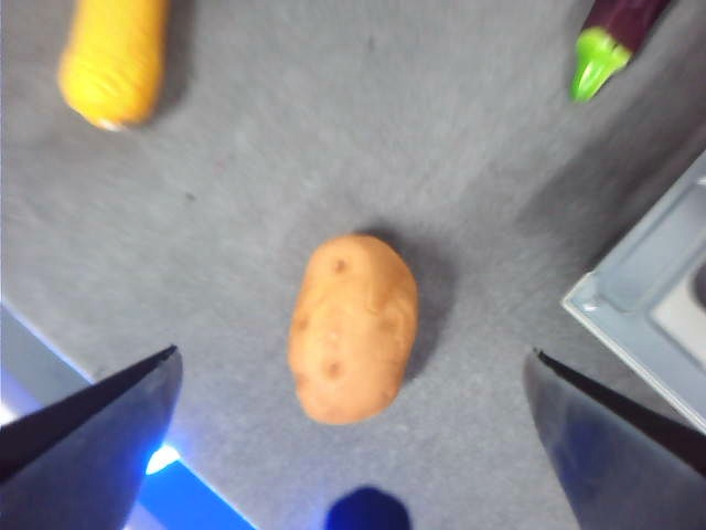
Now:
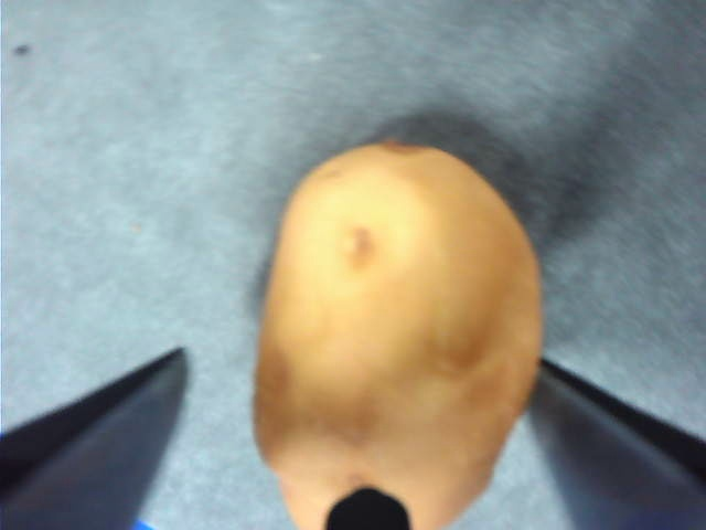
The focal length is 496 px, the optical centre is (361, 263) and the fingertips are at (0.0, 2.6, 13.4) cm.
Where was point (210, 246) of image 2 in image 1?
[266, 289]
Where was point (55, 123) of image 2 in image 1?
[199, 229]
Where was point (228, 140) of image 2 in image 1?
[281, 239]
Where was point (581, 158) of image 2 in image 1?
[443, 250]
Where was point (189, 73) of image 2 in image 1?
[266, 209]
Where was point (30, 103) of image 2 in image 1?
[190, 219]
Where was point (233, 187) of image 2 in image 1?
[280, 261]
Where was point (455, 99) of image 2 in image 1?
[385, 223]
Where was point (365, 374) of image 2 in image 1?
[338, 313]
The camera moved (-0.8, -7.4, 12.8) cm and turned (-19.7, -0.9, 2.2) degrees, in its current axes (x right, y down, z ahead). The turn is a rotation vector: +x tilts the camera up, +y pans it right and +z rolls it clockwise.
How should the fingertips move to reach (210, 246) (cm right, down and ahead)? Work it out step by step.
In image 1: (266, 289)
Lens distortion: small
With the camera's turn undone = (266, 289) rotated by (19.7, 0.9, -2.2) degrees = (268, 118)
Parallax in y = 118 - 246 = -128 px
Pixels from centre = 118 - 263 = -145 px
Depth = (focal length · move down - pixels from centre · move ahead) / parallax = (496 · (-7.4) - (-145) · 12.8) / (-128) = (-3670.4 - (-1856)) / (-128) = -1814.4 / (-128) = 14.2 cm
Right of the camera = (x - centre x) · depth / focal length = (210 - 361) · 14.2 / 496 = -4.3 cm
Down from the camera = (y - centre y) · depth / focal length = (246 - 263) · 14.2 / 496 = -0.5 cm
Offset = (right, down, depth) - fingertips = (-4.3, -0.5, 14.2) - (0.0, 2.6, 13.4) = (-4.3, -3.1, 0.8) cm
Between the fingers? no
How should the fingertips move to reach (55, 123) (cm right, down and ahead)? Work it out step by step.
In image 1: (199, 229)
Lens distortion: small
With the camera's turn undone = (199, 229) rotated by (19.7, 0.9, -2.2) degrees = (189, 54)
Parallax in x = 189 - 55 = 134 px
Pixels from centre = 189 - 361 = -172 px
Depth = (focal length · move right - pixels from centre · move ahead) / parallax = (496 · (-0.8) - (-172) · 12.8) / 134 = (-396.8 - (-2201.6)) / 134 = 1804.8 / 134 = 13.5 cm
Right of the camera = (x - centre x) · depth / focal length = (55 - 361) · 13.5 / 496 = -8.3 cm
Down from the camera = (y - centre y) · depth / focal length = (123 - 263) · 13.5 / 496 = -3.8 cm
Offset = (right, down, depth) - fingertips = (-8.3, -3.8, 13.5) - (0.0, 2.6, 13.4) = (-8.3, -6.4, 0.1) cm
Between the fingers? no
